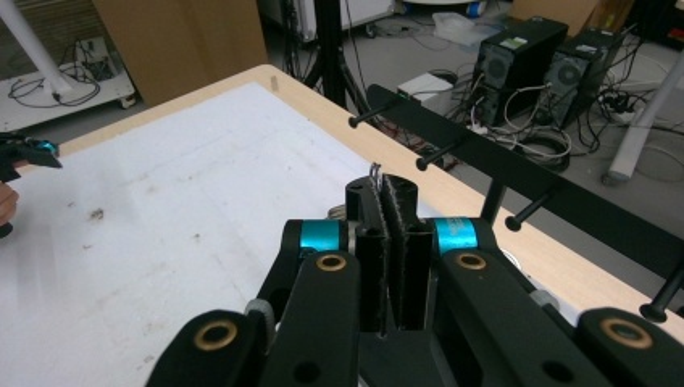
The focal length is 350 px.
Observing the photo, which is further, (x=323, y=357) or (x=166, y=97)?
(x=166, y=97)

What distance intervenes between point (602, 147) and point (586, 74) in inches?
13.39

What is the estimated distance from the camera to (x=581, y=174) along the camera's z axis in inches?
55.93

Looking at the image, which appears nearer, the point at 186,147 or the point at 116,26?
the point at 186,147

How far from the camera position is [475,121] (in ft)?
5.312

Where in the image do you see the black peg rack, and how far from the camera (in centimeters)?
(518, 181), 21.9 centimeters

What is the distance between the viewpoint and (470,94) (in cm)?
161.9

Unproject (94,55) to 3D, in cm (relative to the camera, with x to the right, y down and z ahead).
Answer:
(-142.0, -78.8, 199.5)

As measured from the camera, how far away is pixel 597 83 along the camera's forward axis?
1.557m

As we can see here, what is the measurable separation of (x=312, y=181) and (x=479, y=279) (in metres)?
0.432

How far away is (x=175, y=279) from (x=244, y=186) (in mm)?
155

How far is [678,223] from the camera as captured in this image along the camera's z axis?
122.8cm

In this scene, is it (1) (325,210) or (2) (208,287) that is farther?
(1) (325,210)

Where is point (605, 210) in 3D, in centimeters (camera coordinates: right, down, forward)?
(14.0, 0.9, 18.4)

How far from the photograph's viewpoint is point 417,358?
317 mm

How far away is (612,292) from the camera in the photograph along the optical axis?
37.2 cm

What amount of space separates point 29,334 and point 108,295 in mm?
75

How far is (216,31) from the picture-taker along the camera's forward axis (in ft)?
6.091
